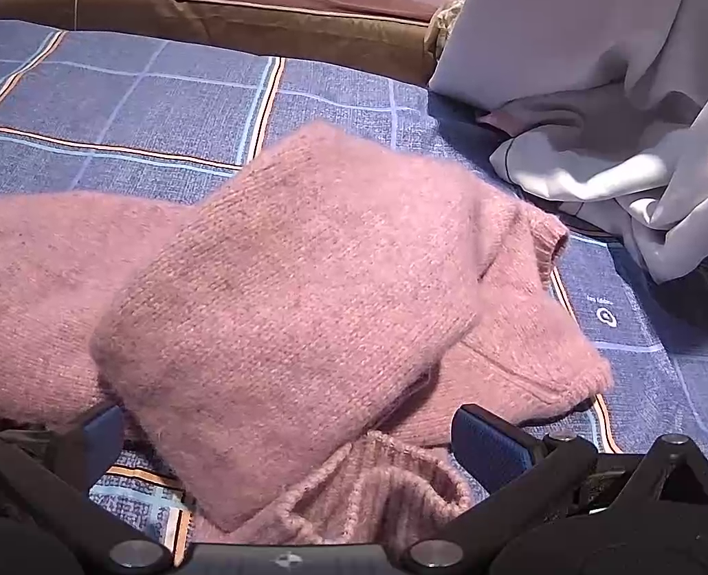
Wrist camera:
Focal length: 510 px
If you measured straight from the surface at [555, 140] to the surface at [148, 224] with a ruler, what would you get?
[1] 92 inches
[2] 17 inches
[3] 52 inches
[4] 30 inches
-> 2
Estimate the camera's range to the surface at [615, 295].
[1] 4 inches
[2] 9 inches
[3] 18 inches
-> 3
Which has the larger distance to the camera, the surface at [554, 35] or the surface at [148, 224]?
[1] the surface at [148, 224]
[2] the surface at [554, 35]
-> 2
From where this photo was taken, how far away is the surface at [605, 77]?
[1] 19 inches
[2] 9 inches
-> 1
